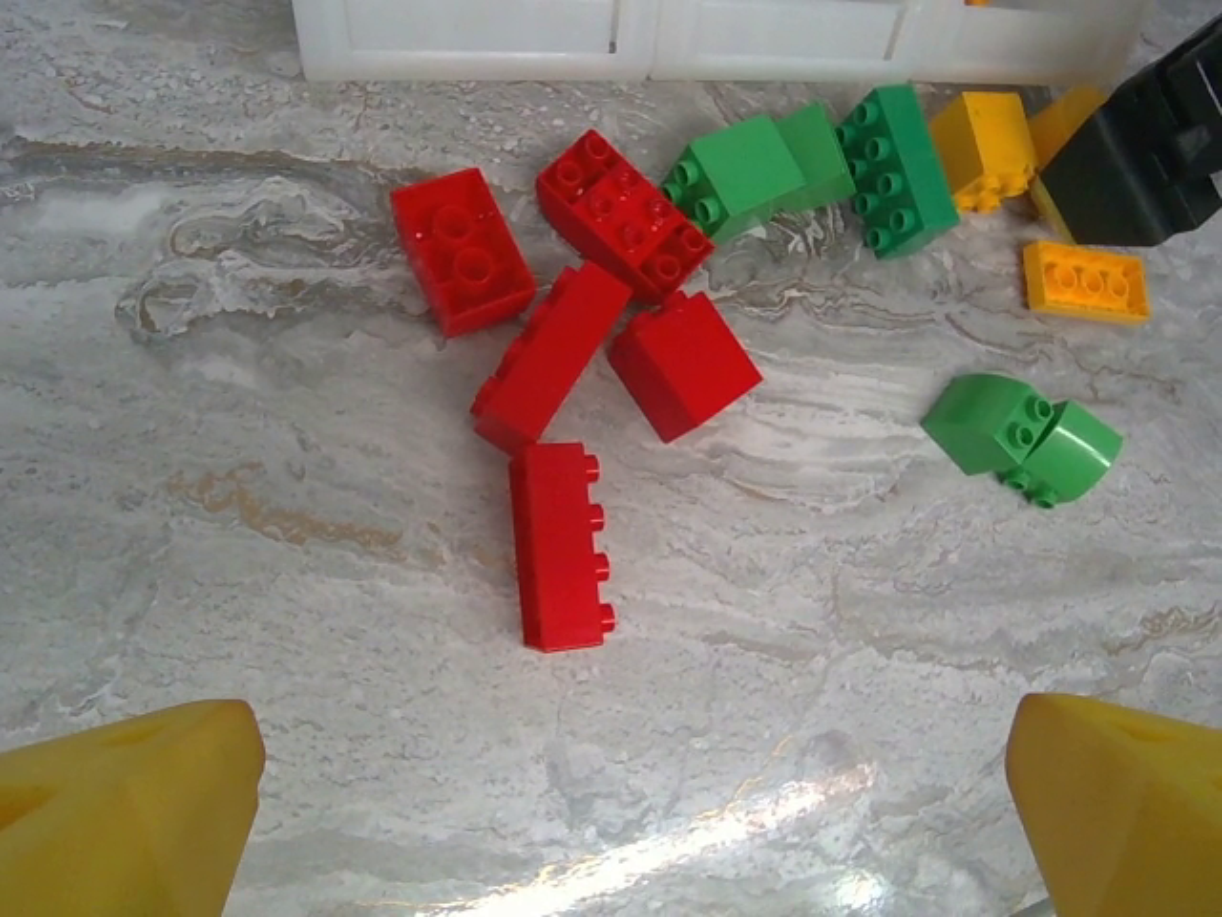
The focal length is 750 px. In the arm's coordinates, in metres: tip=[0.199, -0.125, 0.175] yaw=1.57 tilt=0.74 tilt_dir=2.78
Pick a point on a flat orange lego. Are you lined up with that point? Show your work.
Flat orange lego: pixel (1085, 279)
Going straight down, the gripper lands at: (477, 678)
Offset right in the image ≈ 0.272 m
Offset up in the image ≈ 0.177 m
Image right, in the arm's axes = (cos(yaw), sin(yaw)) = (cos(1.57), sin(1.57)) = (0.001, 1.000)
Image up, in the arm's axes = (-sin(yaw), cos(yaw)) = (-1.000, 0.001)
Move = offset right × image right + offset up × image up = 0.272 × (0.001, 1.000) + 0.177 × (-1.000, 0.001) = (-0.177, 0.272) m
Goal = tip + move = (0.199, -0.125) + (-0.177, 0.272) = (0.022, 0.147) m
Length of the move = √((-0.177)² + 0.272²) = 0.325 m
Lined up (within 0.02 m)? 0.325 ≥ 0.02, so no
